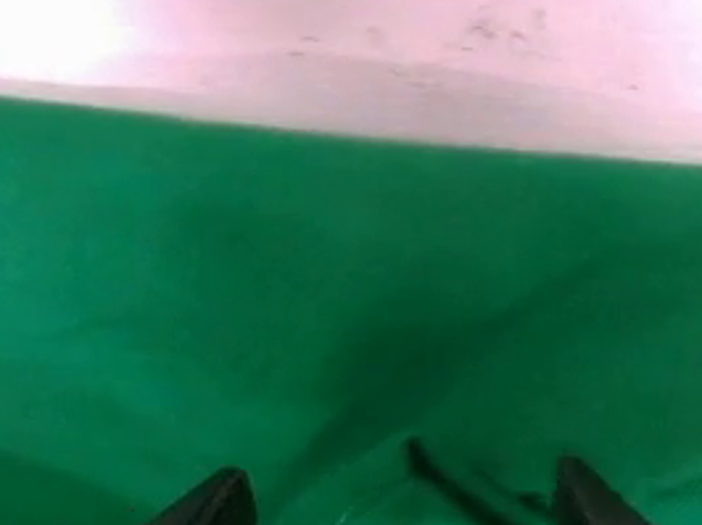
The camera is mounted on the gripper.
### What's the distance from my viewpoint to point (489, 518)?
Roughly 18.3 cm

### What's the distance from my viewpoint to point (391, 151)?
Roughly 16.7 cm

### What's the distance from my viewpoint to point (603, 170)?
Roughly 15.8 cm

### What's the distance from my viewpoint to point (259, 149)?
Roughly 17.4 cm

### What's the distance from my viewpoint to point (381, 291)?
Roughly 17.8 cm

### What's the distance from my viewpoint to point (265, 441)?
Roughly 19.4 cm

